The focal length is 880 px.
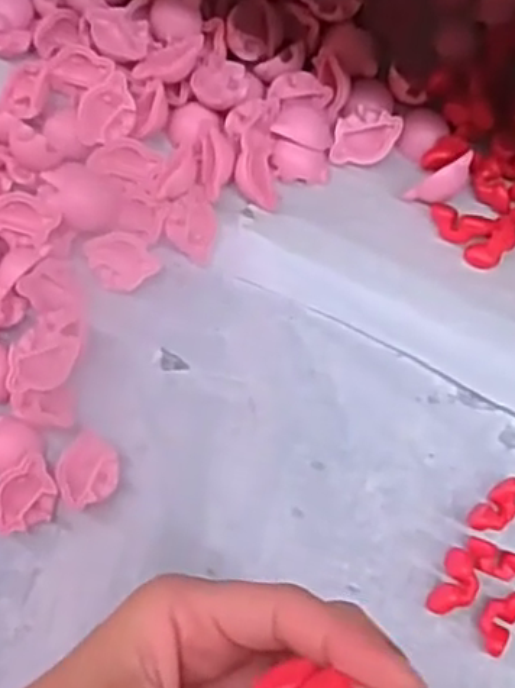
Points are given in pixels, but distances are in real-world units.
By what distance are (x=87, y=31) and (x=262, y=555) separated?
0.914 ft

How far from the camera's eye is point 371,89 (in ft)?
1.542

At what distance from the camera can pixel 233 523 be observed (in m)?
0.411

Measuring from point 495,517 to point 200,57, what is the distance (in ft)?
0.876

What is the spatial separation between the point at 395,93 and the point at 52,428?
0.807 ft

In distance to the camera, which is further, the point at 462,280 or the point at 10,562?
the point at 462,280

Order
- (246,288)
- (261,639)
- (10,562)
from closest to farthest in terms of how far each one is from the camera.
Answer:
(261,639)
(10,562)
(246,288)

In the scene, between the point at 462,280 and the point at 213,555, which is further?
the point at 462,280

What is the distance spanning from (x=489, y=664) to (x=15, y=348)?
0.262m

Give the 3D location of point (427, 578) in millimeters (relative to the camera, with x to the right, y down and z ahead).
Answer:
(79, 110, 412)

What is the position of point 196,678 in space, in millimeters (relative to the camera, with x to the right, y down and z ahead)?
(-18, 96, 247)

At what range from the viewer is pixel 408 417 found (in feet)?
1.439

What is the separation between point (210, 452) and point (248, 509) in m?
0.032

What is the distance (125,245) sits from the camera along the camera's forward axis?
17.39 inches

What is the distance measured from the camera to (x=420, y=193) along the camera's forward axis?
0.451 metres

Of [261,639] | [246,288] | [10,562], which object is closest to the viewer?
[261,639]

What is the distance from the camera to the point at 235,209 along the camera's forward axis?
461mm

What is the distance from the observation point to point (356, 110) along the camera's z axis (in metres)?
0.460

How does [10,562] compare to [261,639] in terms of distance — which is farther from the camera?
[10,562]

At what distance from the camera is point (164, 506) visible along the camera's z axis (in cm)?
40.9

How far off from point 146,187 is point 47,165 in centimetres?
5.1

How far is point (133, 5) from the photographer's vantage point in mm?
463

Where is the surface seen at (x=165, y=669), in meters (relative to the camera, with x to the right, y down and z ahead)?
(-0.026, 0.090, 0.239)
